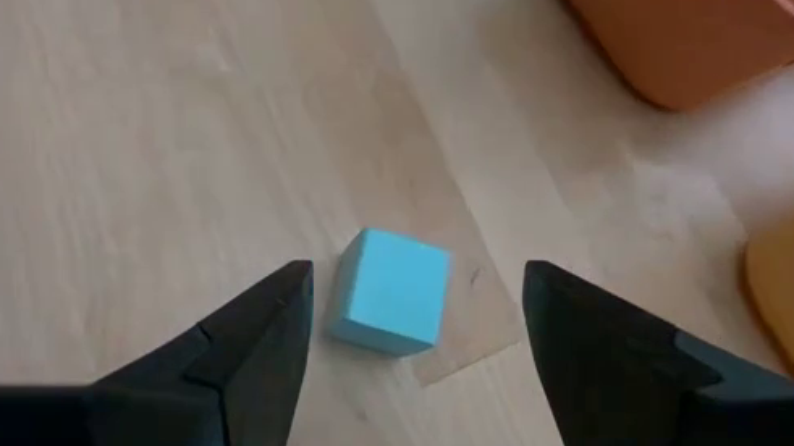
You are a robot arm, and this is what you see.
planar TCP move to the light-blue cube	0.4 centimeters to the left, then 2.8 centimeters down
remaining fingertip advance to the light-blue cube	4.0 centimeters
